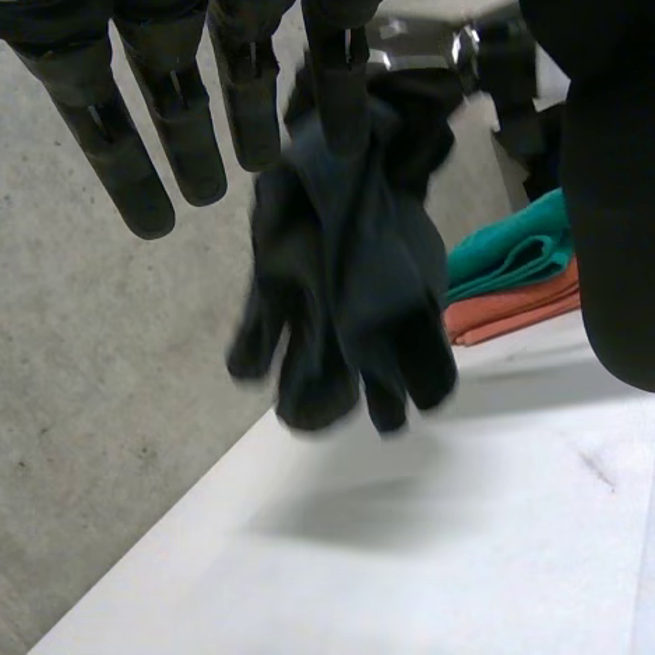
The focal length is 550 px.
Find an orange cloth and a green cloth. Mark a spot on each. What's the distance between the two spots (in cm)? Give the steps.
Orange cloth: pixel (479, 319), depth ≈ 63.7 cm
Green cloth: pixel (525, 249), depth ≈ 58.9 cm
Offset across the image ≈ 8.4 cm
Depth offset = 63.7 - 58.9 = 4.8 cm
Distance = √(offset across the image² + depth offset²) = √(8.4² + 4.8²) = 9.7 cm
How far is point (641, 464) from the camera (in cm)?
35.6
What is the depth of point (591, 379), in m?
0.467
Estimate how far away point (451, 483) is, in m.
0.435
